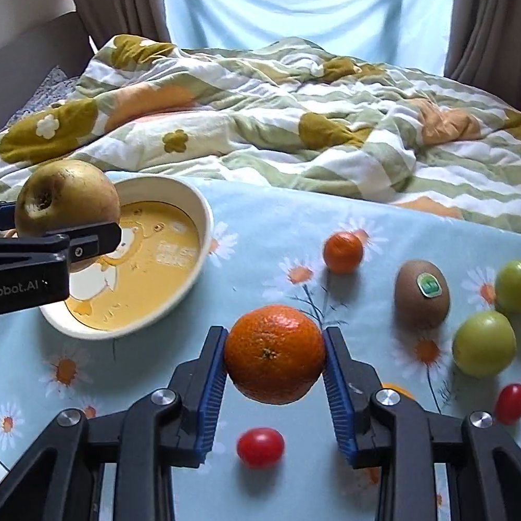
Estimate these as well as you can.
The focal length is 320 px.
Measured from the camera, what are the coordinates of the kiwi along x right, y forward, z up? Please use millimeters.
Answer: (119, 232, -30)
